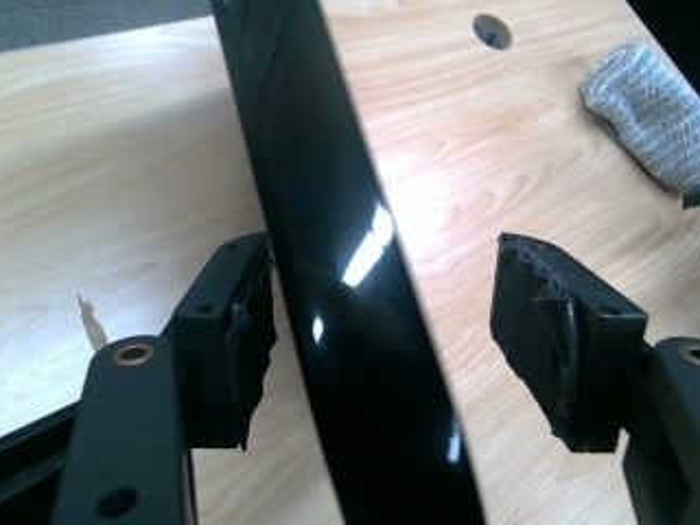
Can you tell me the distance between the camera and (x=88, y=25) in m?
1.092

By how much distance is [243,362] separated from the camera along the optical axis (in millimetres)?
80

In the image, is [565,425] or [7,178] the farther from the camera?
[7,178]

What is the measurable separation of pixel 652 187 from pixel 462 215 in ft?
0.816

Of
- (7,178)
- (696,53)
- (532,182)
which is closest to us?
(7,178)

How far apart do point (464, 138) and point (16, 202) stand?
0.369 metres

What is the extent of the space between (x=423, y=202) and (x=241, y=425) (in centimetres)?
35.1

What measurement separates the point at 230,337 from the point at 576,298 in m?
0.056

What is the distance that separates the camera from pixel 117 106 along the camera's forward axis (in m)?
0.352

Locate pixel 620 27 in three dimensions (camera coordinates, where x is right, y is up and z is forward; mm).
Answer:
(339, 295, 602)

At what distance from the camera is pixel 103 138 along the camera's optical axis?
0.340m

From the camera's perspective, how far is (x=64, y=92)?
343 mm

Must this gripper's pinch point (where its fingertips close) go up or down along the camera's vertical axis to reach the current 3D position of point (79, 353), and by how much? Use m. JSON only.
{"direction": "down", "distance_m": 0.054}

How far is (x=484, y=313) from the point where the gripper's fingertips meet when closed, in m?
0.302

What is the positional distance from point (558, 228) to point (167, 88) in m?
0.366

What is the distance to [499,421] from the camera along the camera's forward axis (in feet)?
1.196

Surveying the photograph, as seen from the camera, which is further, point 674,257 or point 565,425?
point 674,257

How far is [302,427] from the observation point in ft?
1.039

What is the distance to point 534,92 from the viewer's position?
508 mm

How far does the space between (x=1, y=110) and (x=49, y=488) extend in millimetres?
361

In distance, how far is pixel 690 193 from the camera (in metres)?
0.425

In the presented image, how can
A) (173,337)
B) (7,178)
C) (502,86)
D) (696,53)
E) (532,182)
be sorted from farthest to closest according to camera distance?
(696,53) > (502,86) > (532,182) > (7,178) > (173,337)

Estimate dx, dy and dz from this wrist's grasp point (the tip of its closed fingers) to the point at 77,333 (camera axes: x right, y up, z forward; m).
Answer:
(-0.178, -0.043, 0.180)

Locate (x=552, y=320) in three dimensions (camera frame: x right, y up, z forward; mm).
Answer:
(34, -10, 81)

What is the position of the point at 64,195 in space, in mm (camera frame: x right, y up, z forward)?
(-195, 46, 318)

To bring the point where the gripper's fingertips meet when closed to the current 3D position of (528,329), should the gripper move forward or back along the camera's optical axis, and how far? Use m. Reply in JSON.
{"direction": "back", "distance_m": 0.020}

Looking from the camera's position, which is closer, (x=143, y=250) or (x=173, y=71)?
(x=143, y=250)
